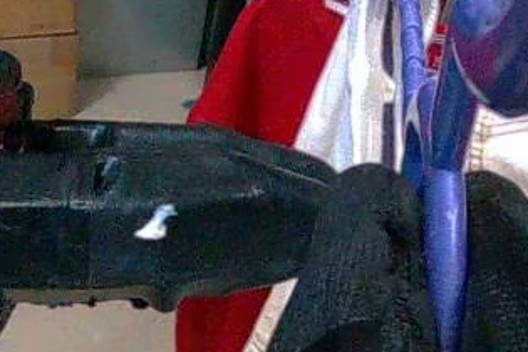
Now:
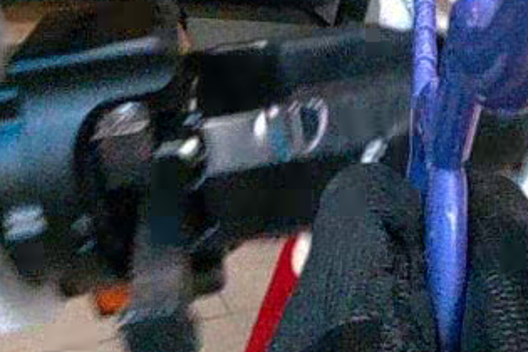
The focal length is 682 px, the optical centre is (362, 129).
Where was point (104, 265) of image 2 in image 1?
moved
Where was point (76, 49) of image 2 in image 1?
moved
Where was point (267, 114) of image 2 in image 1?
moved
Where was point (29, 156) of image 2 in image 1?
out of view
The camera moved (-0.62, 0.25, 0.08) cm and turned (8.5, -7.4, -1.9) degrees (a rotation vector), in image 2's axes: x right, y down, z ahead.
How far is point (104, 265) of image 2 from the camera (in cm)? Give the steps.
In image 1: it moved, so can't triangulate
Depth: about 12.8 cm
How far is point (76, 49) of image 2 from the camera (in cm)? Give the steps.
In image 1: it moved, so can't triangulate
Depth: about 12.7 cm
